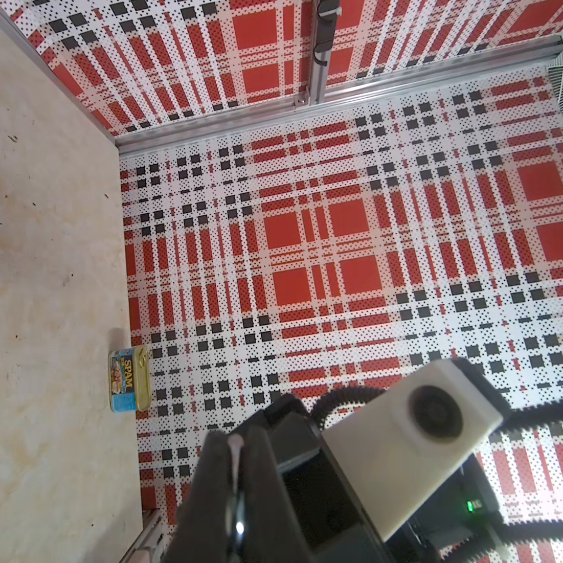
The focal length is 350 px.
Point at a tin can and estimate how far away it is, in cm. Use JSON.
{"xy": [130, 359], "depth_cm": 58.4}
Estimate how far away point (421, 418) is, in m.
0.153
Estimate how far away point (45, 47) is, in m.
0.561
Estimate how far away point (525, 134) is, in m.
0.701
